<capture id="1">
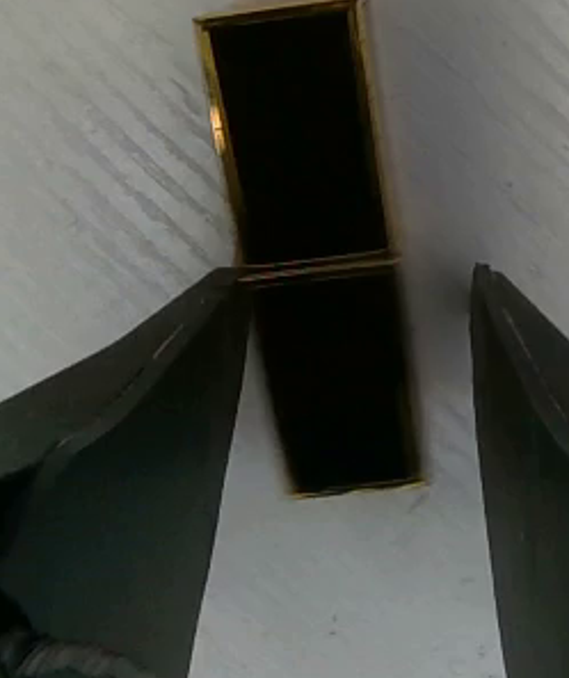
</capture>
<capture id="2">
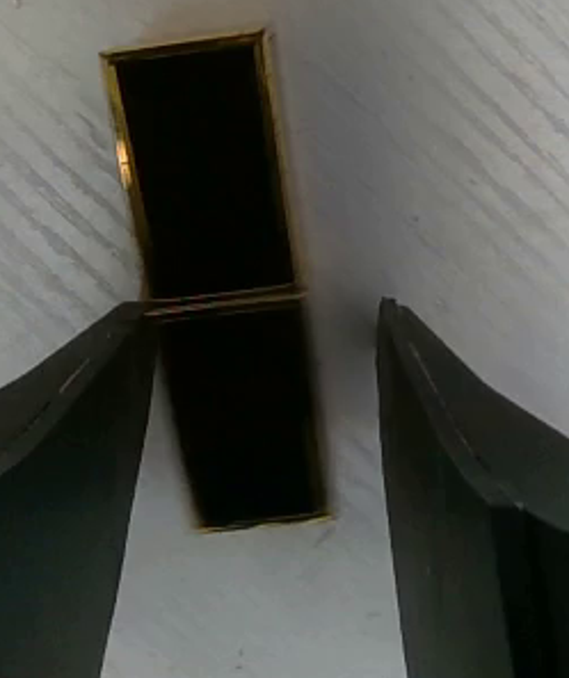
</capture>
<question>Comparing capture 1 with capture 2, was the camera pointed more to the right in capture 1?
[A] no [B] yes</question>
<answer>A</answer>
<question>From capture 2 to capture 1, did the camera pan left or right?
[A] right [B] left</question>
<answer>B</answer>
